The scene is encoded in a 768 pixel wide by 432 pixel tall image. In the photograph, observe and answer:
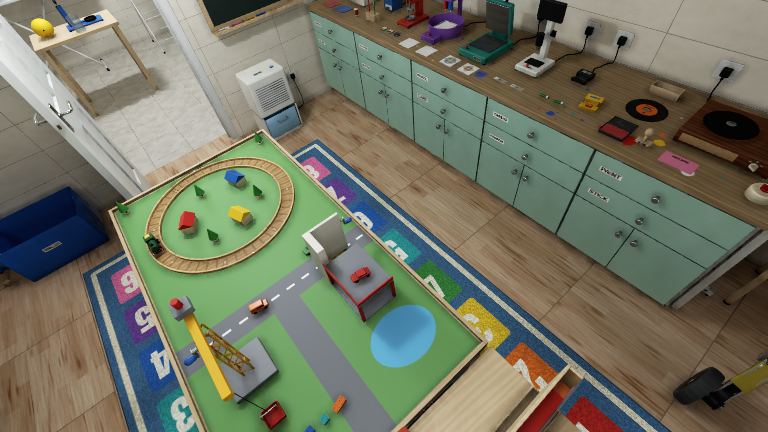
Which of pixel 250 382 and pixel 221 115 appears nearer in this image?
pixel 250 382

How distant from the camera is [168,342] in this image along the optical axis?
4.442 ft

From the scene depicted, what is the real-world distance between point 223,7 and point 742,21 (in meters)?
2.88

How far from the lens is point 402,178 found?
103.88 inches

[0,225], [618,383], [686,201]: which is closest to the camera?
[686,201]

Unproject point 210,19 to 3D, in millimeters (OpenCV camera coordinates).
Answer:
(-1212, -1372, 2491)

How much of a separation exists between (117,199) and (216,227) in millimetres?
1697

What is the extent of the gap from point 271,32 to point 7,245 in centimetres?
235.6

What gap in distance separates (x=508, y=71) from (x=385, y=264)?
1.32 metres

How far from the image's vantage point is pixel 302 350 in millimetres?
1289

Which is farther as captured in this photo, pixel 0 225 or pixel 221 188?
pixel 0 225

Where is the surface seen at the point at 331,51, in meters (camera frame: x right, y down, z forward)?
(-0.438, -1.371, 2.973)

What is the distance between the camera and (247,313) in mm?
1403

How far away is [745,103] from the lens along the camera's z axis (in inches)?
63.66

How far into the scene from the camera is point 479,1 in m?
2.38

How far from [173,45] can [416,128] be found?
3.75 metres

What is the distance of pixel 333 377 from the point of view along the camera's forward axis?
122.1 centimetres

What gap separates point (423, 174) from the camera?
2644 mm

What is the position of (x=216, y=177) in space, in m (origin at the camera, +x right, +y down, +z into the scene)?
(-0.902, -0.207, 1.921)

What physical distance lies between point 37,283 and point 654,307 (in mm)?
3759

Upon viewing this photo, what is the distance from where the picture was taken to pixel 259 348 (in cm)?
128.5

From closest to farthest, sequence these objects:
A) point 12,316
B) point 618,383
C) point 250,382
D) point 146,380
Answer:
1. point 250,382
2. point 618,383
3. point 146,380
4. point 12,316

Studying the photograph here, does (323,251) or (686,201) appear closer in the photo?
(323,251)
